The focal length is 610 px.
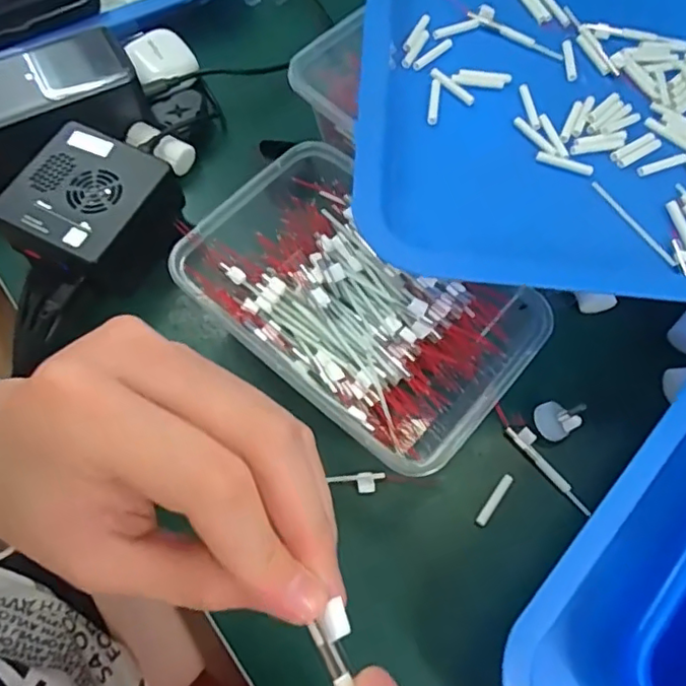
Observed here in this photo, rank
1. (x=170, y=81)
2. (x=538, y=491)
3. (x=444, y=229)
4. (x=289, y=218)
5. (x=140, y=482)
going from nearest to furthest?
(x=140, y=482)
(x=444, y=229)
(x=538, y=491)
(x=289, y=218)
(x=170, y=81)

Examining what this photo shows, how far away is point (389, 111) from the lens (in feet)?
1.026

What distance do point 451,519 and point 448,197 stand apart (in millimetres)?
166

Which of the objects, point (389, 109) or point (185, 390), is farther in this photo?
point (389, 109)

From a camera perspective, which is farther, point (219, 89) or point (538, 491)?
point (219, 89)

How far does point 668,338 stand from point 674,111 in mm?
131

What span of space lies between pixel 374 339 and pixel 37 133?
0.244m

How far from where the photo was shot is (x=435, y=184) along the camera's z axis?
310mm

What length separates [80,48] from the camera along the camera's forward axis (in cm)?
38.9

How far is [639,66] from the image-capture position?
1.195 ft

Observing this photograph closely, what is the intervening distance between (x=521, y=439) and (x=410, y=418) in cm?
6.6

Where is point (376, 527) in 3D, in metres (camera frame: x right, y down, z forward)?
(0.018, 0.097, 0.319)

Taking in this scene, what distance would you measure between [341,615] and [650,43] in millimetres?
387

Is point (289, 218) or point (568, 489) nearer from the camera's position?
point (568, 489)

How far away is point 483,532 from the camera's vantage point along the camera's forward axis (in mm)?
316

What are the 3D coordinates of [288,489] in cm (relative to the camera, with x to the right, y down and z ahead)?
(-1.3, 3.5, 14.6)

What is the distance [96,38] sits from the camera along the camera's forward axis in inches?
15.29

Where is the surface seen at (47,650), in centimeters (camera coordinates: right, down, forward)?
(-18.7, 19.5, 38.5)

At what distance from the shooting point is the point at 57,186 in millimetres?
339

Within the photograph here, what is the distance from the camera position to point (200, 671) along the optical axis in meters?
0.527

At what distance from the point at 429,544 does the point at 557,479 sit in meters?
0.077

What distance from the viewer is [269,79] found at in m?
0.428

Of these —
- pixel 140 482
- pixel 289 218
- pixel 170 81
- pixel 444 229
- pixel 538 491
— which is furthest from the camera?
pixel 170 81
